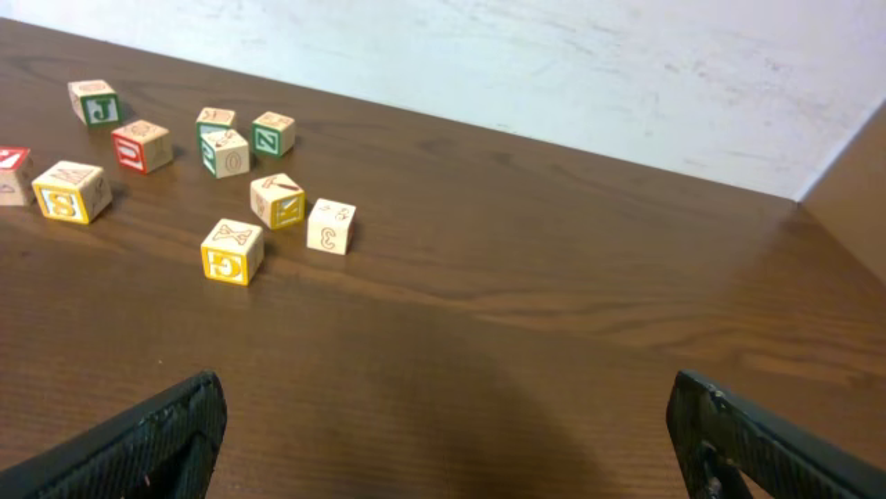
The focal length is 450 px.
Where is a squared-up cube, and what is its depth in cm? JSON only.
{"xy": [231, 248], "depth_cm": 29.1}
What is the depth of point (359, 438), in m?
0.24
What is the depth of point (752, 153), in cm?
60.7
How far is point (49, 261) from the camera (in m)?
0.29
